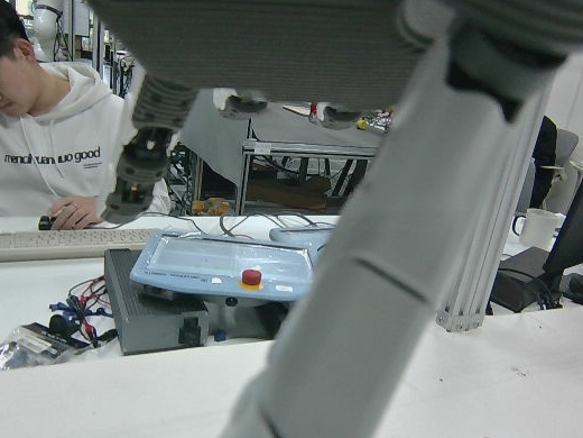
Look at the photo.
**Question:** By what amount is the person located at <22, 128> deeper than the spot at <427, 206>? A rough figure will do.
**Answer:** Roughly 1101 mm.

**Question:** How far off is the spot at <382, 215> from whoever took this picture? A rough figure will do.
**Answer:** Roughly 80 mm.

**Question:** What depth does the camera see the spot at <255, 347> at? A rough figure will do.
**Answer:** Roughly 643 mm.

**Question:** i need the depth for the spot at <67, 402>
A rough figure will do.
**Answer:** Roughly 507 mm.

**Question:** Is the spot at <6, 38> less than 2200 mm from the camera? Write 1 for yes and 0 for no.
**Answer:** 1

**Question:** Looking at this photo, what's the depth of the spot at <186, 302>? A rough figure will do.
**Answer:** Roughly 760 mm.

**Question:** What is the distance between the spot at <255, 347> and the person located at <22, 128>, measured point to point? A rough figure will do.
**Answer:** Roughly 858 mm.

